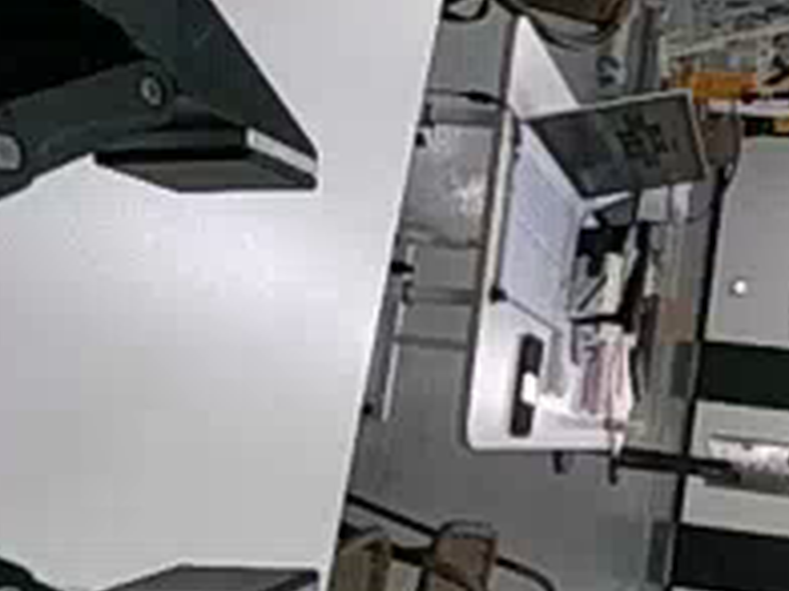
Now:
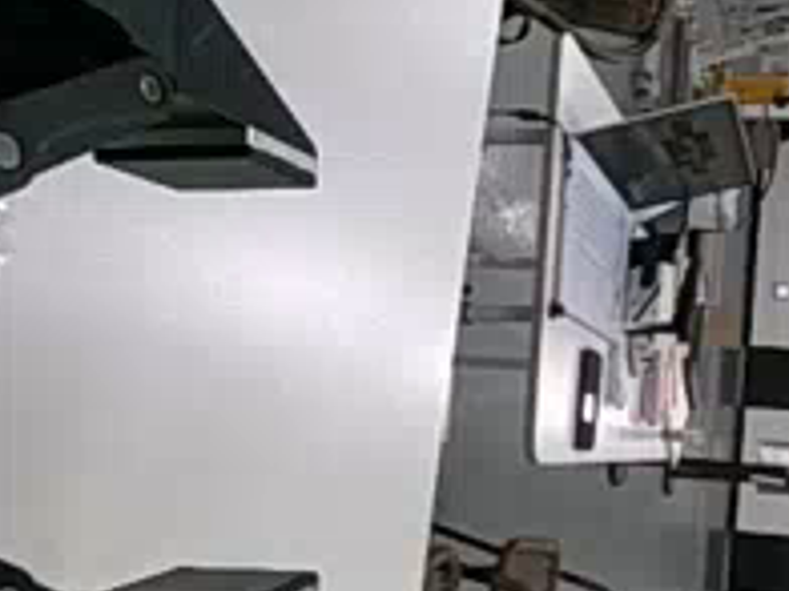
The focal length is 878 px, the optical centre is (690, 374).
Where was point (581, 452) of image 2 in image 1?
[517, 437]
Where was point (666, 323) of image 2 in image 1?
[611, 314]
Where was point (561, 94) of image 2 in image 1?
[513, 78]
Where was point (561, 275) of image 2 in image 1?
[504, 260]
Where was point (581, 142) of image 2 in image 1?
[532, 127]
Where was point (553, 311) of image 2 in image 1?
[494, 296]
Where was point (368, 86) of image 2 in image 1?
[295, 61]
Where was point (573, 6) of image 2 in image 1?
out of view
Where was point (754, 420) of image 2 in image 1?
[705, 413]
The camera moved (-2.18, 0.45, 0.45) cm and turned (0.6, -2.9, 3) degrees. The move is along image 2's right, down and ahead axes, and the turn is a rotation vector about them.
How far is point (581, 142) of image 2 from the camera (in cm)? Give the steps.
Match in image 1: (532, 127)
Lens distortion: small
With the camera's turn undone = (532, 127) rotated by (-0.6, 2.9, -3) degrees = (566, 146)
Disparity in x = 566 - 581 = -15 px
Pixels from centre = 566 - 690 = -124 px
Depth = (focal length * move right - pixels from centre * move ahead) / disparity = (878 * (-2.18) - (-124) * 0.45) / (-15) = (-1914.04 - (-55.8)) / (-15) = -1858.24 / (-15) = 123.9 cm
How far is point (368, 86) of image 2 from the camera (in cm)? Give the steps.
Match in image 1: (295, 61)
Lens distortion: small
With the camera's turn undone = (295, 61) rotated by (-0.6, 2.9, -3) degrees = (333, 97)
Disparity in x = 333 - 368 = -35 px
Pixels from centre = 333 - 690 = -357 px
Depth = (focal length * move right - pixels from centre * move ahead) / disparity = (878 * (-2.18) - (-357) * 0.45) / (-35) = (-1914.04 - (-160.65)) / (-35) = -1753.39 / (-35) = 50.1 cm
